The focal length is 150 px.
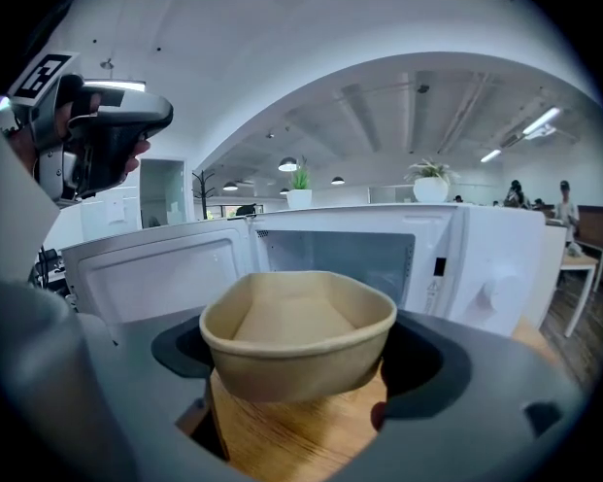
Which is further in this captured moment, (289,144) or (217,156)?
(289,144)

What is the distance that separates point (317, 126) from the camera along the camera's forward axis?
11.384ft

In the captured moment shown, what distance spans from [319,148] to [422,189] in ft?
17.98

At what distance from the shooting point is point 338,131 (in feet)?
12.15

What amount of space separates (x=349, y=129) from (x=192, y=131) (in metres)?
4.02

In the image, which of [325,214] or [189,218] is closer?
[325,214]

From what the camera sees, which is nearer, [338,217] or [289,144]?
[338,217]

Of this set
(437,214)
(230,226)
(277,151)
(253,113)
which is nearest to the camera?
(437,214)

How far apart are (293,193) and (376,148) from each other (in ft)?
20.16

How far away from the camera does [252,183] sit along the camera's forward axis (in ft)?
17.91

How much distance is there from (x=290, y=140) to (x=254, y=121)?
10.603 ft

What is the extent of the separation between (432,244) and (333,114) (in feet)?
13.91

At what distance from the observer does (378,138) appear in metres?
3.93

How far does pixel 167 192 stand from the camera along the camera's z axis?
8.735 ft

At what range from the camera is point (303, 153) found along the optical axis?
4.96 m

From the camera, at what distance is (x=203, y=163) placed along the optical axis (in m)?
2.21

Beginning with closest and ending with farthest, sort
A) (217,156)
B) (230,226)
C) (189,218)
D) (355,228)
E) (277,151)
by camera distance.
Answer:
1. (355,228)
2. (230,226)
3. (217,156)
4. (189,218)
5. (277,151)

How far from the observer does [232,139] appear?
164.2cm

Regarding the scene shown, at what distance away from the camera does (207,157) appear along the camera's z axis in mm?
2029

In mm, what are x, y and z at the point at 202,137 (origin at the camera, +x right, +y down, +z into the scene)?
(-1871, -1953, 2113)

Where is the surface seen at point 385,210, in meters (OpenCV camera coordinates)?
(0.100, -0.036, 0.160)

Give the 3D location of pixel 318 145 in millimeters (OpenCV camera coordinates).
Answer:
(562, -3248, 4449)

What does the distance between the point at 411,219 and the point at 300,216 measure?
15.6 centimetres
